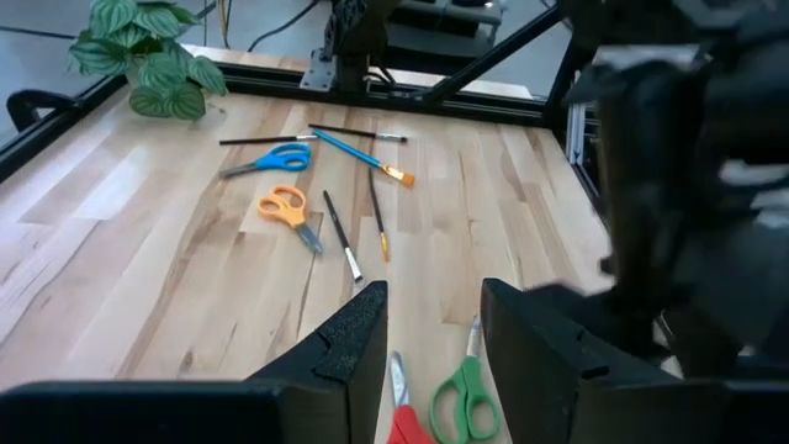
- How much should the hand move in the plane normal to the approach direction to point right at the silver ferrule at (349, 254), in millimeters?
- Aligning the claw with the silver ferrule at (349, 254) in the tool frame takes 63 mm left and 118 mm down.
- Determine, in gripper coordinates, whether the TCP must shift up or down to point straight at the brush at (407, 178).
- In the end effector's frame, the vertical direction toward the brush at (407, 178) is down.
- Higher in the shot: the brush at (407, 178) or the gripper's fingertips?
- The brush at (407, 178) is higher in the shot.
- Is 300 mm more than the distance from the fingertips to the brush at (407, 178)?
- no
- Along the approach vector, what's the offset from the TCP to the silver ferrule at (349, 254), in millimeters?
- The along-axis distance from the fingertips to the silver ferrule at (349, 254) works out to 292 mm.
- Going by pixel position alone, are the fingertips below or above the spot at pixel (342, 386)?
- The fingertips appear above the spot at pixel (342, 386) in the photo.
